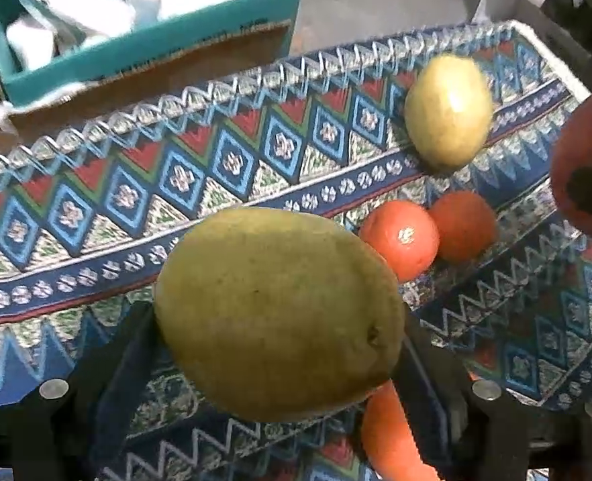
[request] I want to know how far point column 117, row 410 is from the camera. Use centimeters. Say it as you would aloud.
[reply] Eight centimetres
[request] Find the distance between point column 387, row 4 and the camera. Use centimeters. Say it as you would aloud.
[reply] One hundred three centimetres
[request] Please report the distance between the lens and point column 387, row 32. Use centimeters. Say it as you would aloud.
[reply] Ninety-six centimetres
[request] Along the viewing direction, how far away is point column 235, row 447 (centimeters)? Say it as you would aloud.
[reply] Nineteen centimetres
